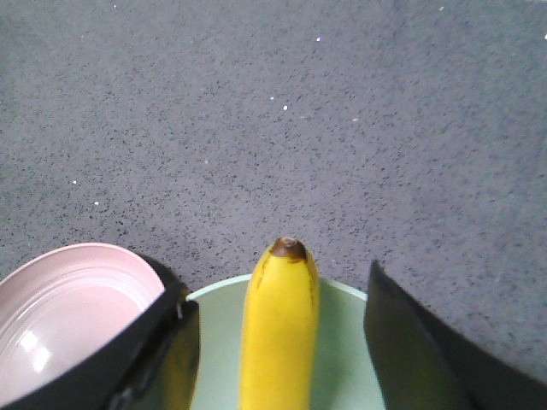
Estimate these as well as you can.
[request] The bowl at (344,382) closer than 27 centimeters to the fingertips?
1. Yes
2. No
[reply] 1. Yes
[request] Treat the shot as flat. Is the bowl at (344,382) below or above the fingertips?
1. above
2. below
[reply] 2. below
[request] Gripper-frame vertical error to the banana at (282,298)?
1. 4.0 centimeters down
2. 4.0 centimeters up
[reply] 1. 4.0 centimeters down
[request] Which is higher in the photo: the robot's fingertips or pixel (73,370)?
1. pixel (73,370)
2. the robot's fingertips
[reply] 2. the robot's fingertips
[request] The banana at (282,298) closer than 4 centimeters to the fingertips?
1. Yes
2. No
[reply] 2. No
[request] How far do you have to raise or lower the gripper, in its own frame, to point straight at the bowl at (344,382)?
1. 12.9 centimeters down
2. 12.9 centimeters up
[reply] 1. 12.9 centimeters down
